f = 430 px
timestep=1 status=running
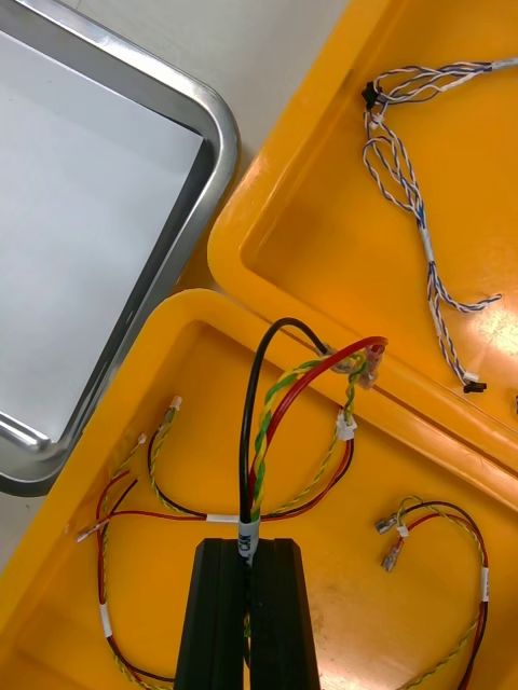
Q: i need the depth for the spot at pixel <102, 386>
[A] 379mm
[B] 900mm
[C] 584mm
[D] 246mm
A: D
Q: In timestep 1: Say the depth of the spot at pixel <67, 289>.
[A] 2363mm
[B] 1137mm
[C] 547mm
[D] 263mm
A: D
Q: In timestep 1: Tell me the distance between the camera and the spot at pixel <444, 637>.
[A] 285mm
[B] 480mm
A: A
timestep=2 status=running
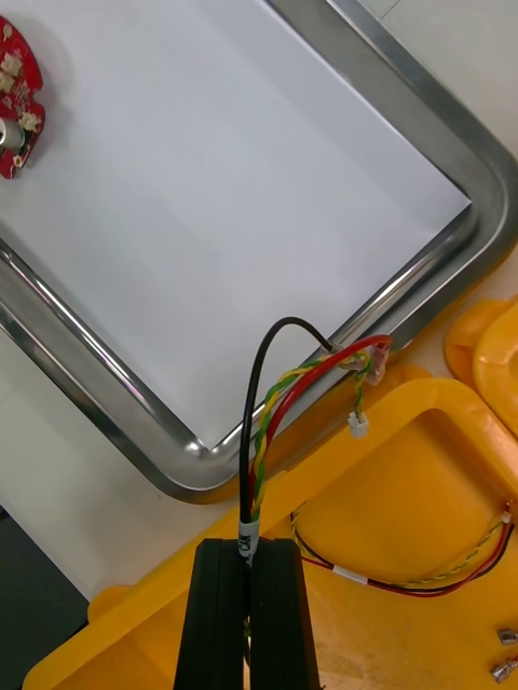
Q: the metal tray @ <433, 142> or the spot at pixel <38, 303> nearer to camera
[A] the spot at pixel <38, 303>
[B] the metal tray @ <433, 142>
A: B
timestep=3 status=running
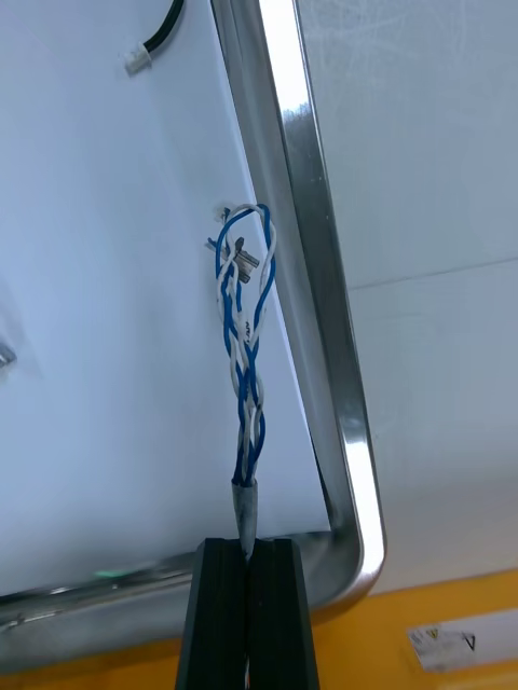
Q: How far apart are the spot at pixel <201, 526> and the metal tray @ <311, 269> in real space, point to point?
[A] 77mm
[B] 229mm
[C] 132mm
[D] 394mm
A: C
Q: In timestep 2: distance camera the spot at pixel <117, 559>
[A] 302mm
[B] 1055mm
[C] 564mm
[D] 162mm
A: A
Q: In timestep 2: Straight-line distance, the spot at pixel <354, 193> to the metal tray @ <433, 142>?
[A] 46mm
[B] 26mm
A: A
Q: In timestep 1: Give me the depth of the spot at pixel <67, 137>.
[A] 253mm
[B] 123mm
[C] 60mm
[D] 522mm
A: A
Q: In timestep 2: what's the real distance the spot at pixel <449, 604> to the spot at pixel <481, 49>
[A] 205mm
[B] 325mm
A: B
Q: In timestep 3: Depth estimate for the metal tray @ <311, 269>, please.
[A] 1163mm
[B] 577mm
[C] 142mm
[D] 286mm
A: C
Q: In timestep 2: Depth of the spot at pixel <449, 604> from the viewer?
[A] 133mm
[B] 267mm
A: B
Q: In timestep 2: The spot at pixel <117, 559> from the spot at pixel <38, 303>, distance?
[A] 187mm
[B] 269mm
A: A
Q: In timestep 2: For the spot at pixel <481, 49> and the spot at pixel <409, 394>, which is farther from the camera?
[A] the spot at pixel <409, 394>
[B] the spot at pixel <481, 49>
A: B
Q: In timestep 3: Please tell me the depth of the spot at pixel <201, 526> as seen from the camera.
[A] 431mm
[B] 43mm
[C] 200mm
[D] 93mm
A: C
